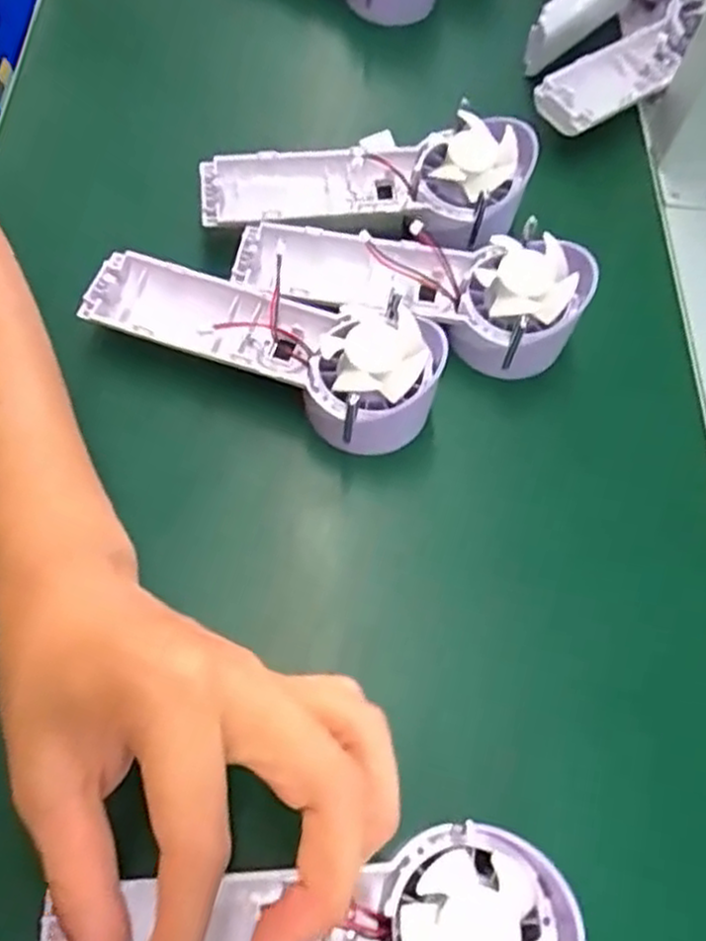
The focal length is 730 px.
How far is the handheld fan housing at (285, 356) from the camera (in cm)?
34.8
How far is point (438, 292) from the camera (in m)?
0.341
